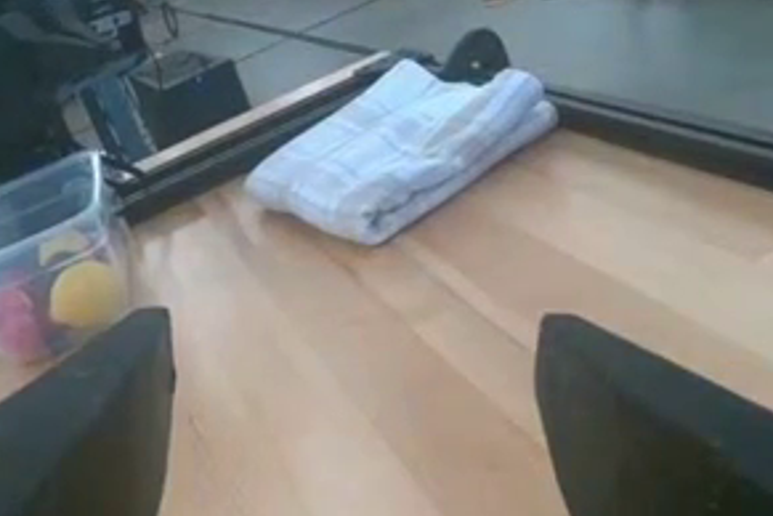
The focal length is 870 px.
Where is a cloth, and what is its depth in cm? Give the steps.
Pixel: (375, 166)
Edges: (298, 217), (513, 70)
Span in pixels = √((513 - 298)² + (217 - 70)²) = 260 px
Real span ≈ 17.8 cm
Depth = focal length × real span / span in pixels = 870 × 17.8 / 260 = 59.6 cm
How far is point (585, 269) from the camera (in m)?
0.443
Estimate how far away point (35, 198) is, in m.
0.680
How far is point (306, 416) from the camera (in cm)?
41.7
